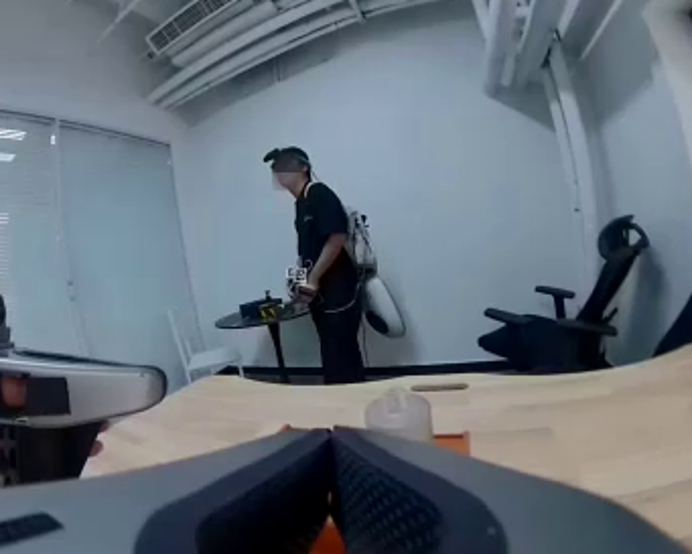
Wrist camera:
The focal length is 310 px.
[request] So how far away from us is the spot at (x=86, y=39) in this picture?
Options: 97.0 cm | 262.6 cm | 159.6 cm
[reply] 159.6 cm
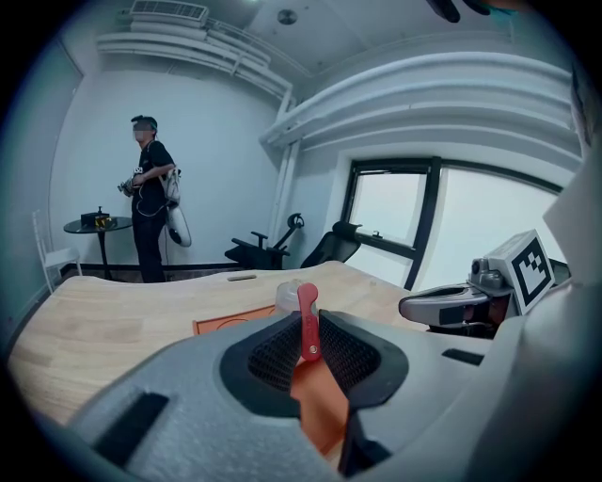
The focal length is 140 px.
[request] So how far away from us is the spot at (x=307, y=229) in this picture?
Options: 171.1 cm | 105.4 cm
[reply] 171.1 cm
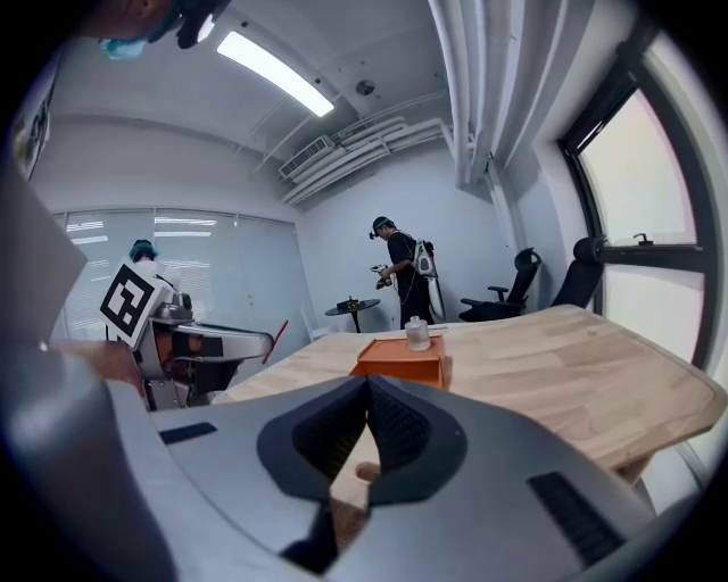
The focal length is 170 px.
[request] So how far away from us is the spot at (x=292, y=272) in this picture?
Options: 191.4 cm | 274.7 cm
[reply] 274.7 cm
